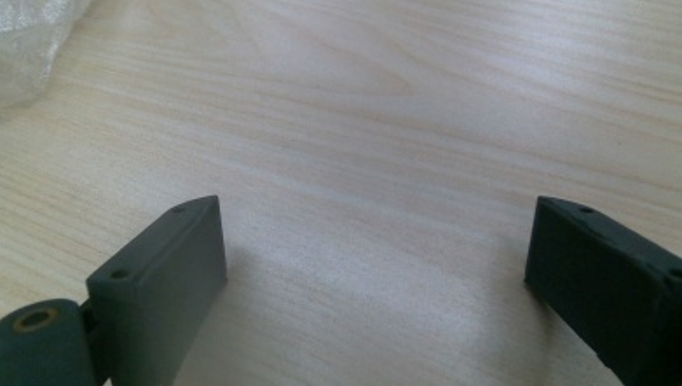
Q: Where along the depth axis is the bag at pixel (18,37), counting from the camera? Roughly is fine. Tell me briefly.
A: It's 170 mm away.
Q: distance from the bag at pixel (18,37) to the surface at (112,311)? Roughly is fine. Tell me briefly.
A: Looks like 175 mm.
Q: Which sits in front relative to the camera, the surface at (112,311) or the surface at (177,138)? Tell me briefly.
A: Looks like the surface at (112,311).
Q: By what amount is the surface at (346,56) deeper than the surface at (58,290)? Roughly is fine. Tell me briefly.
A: 32 mm, approximately.
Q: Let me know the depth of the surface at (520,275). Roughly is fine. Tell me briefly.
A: 125 mm.
